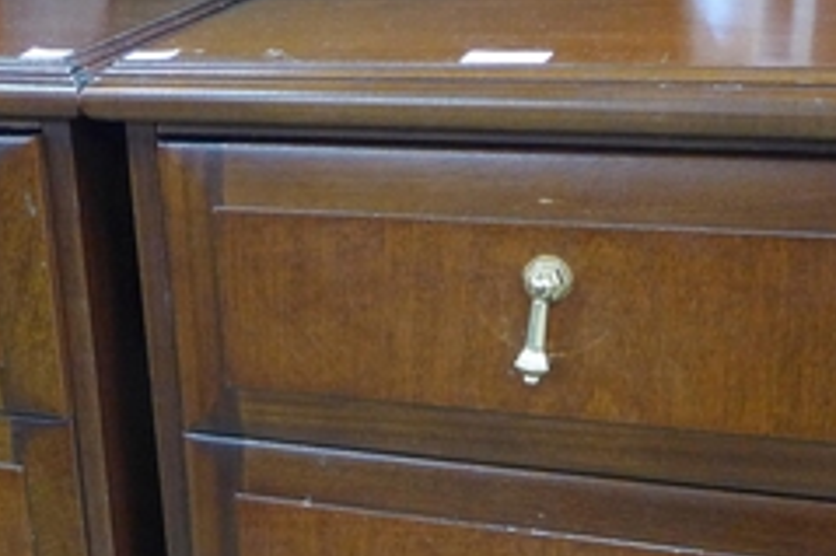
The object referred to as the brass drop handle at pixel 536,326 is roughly 0.061 m long.
